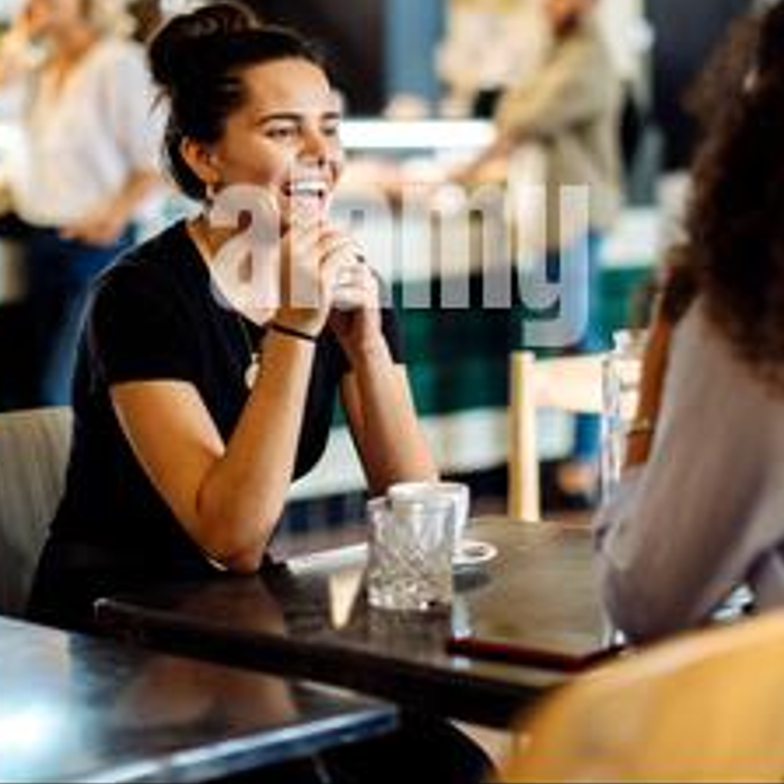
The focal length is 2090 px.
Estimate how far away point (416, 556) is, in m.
1.998
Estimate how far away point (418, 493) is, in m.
2.016
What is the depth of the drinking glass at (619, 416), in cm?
238.7
